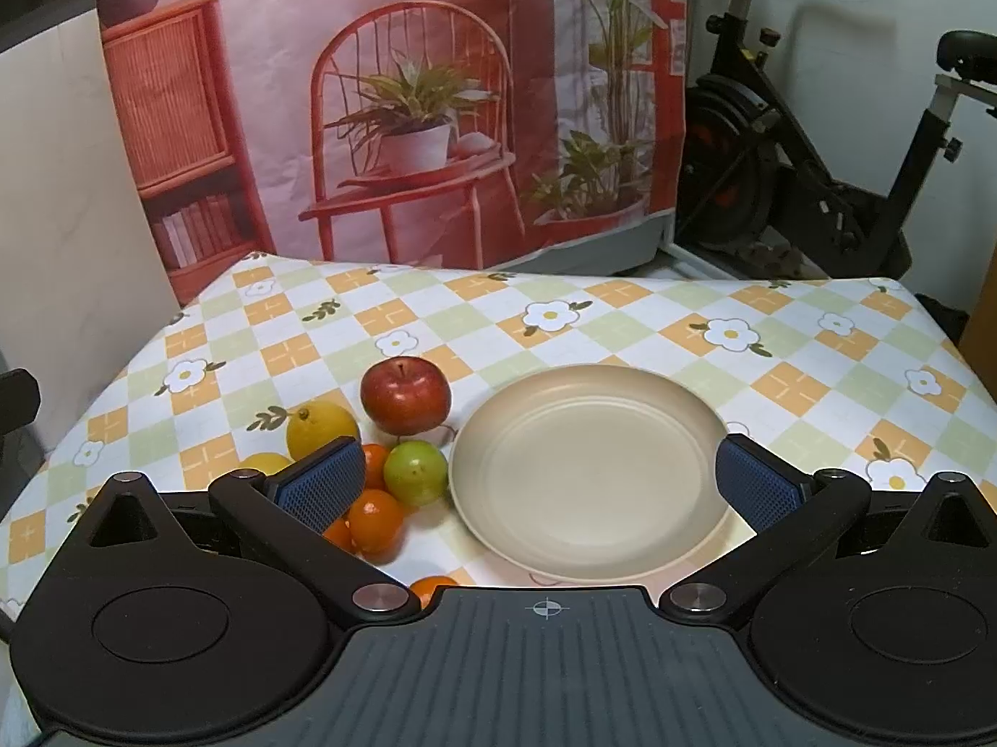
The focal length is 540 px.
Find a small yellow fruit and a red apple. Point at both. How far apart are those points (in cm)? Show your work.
Small yellow fruit: pixel (318, 422), depth: about 34.3 cm
Red apple: pixel (406, 396), depth: about 37.9 cm
Gap in the image plane: about 5.7 cm
Depth gap = 37.9 - 34.3 = 3.6 cm
Straight-line distance = sqrt(gap in the image plane^2 + depth gap^2) = sqrt(5.7^2 + 3.6^2) = 6.7 cm
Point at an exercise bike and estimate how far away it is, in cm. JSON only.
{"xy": [752, 167], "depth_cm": 129.1}
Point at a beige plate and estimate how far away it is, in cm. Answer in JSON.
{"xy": [583, 471], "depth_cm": 36.9}
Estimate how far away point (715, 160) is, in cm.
137.0
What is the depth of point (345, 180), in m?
0.931
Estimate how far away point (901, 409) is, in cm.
39.1
